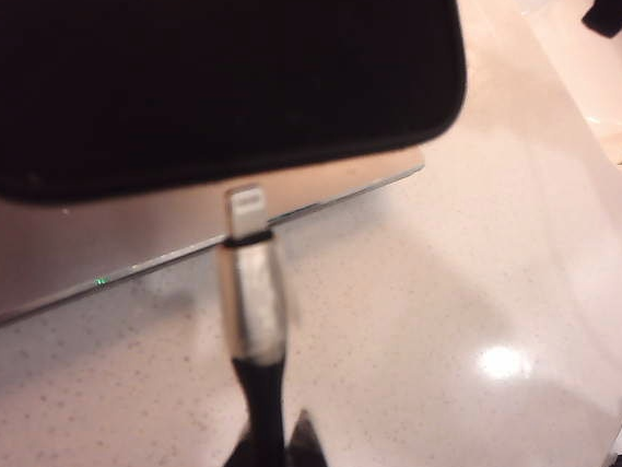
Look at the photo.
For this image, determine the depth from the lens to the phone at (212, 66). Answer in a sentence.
The phone at (212, 66) sits 0.066 m from the camera.

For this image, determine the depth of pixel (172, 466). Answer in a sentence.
Pixel (172, 466) sits 0.158 m from the camera.

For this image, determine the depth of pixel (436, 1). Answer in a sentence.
Pixel (436, 1) sits 0.083 m from the camera.

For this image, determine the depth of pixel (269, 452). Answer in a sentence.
Pixel (269, 452) sits 0.088 m from the camera.

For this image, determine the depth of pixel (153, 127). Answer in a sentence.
Pixel (153, 127) sits 0.061 m from the camera.

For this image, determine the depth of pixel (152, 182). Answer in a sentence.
Pixel (152, 182) sits 0.061 m from the camera.

